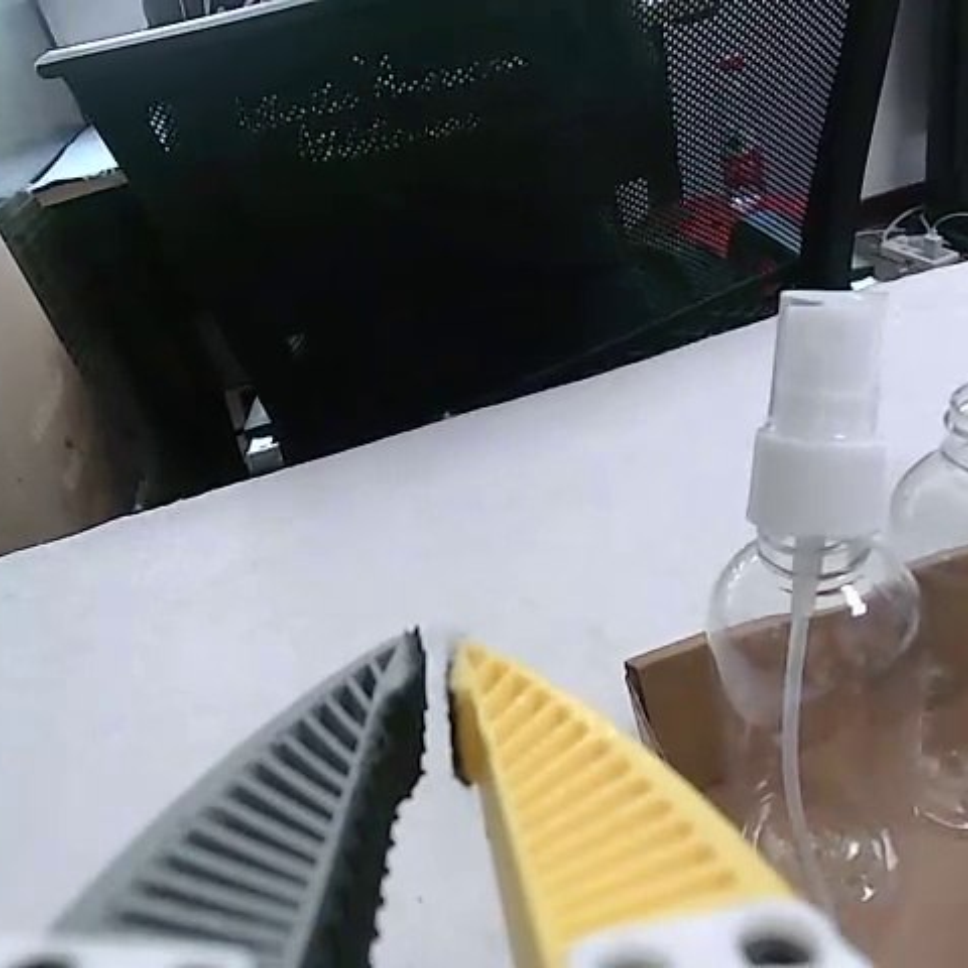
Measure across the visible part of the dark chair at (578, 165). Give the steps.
Real size: about 44.2 cm
Endpoints: (170, 257), (829, 109)
Size in the image = sqrt((829 - 170)^2 + (257 - 109)^2) = 675 px
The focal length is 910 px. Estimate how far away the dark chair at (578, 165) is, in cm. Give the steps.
Depth = focal length * real size / size in the image = 910 * 44.2 / 675 = 59.6 cm
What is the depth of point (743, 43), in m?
0.558
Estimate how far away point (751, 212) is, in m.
0.647
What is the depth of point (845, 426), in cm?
16.2
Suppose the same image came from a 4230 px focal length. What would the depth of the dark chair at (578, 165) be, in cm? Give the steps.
Depth = focal length * real size / size in the image = 4230 * 44.2 / 675 = 277.0 cm
